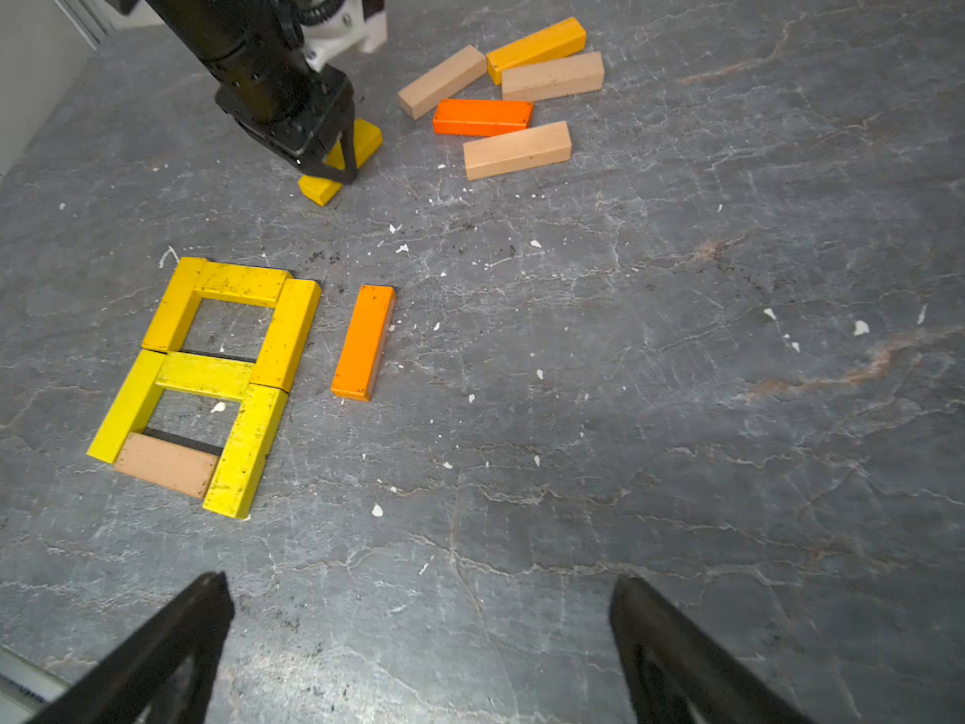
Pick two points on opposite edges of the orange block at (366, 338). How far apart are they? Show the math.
True span: about 8.8 cm
Endpoints: (349, 398), (382, 286)
Apparent span = sqrt((382 - 349)^2 + (398 - 286)^2) = 117 px
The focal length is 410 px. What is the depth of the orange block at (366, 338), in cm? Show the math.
Depth = focal length * true span / apparent span = 410 * 8.8 / 117 = 30.8 cm
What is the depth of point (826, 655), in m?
0.20
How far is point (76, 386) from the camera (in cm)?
37.6
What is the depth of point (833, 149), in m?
0.30
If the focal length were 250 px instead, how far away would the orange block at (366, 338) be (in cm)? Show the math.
Depth = focal length * true span / apparent span = 250 * 8.8 / 117 = 18.8 cm
